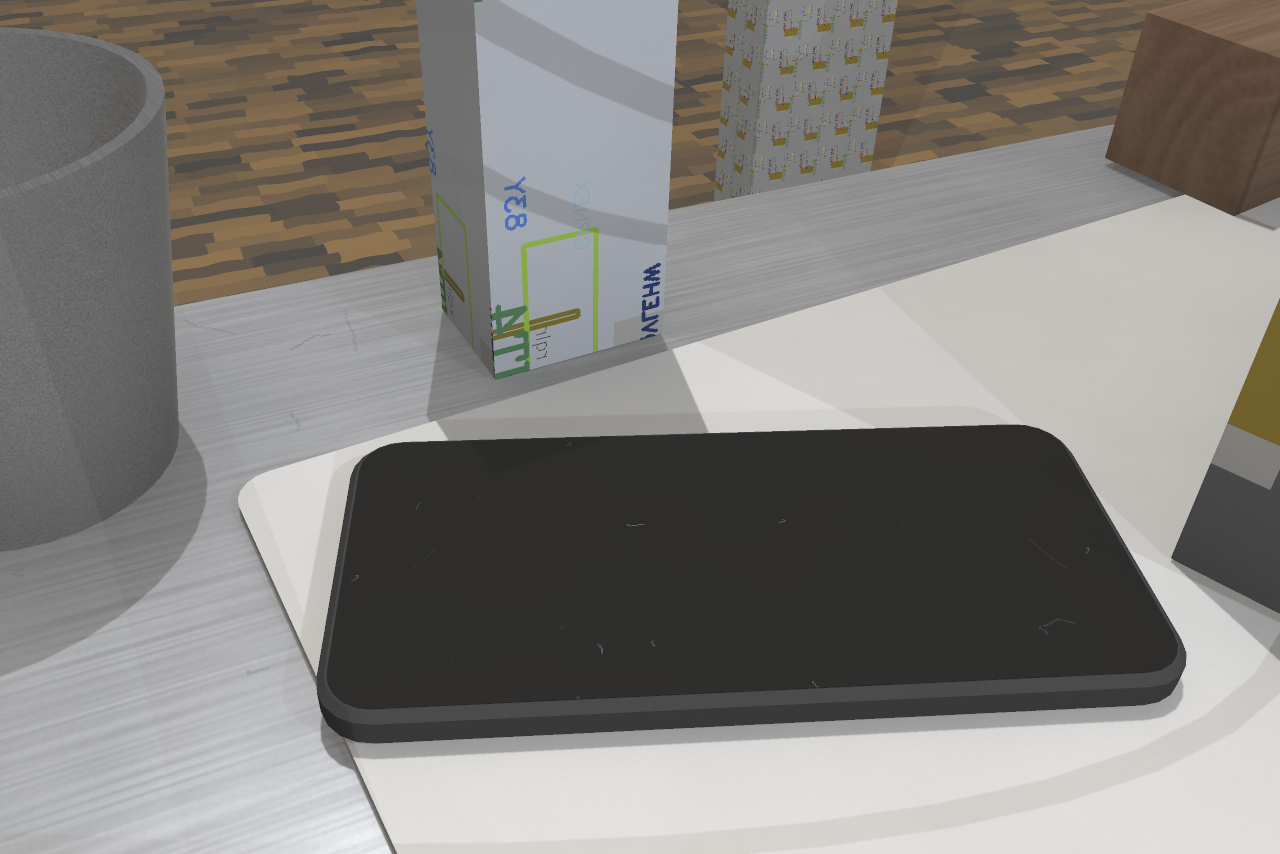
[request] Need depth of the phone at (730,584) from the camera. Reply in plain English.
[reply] Along the camera's viewing axis, the phone at (730,584) is 8.8 inches out.
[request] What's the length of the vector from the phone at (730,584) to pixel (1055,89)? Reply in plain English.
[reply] The segment joining the phone at (730,584) and pixel (1055,89) has a length of 118.5 inches.
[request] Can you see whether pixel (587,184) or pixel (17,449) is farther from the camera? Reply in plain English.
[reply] Of pixel (587,184) and pixel (17,449), the more distant from the viewpoint is pixel (587,184).
